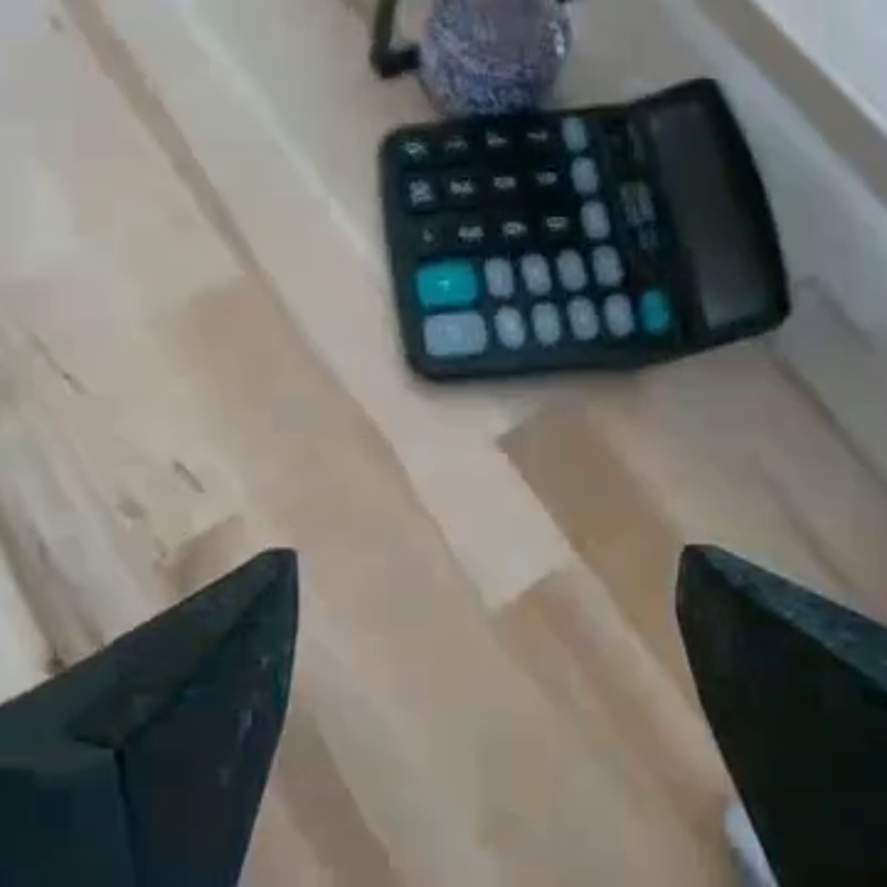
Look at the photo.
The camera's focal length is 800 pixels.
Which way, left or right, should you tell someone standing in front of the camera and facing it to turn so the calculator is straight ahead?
Left.
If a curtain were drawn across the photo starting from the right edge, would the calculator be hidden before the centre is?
Yes.
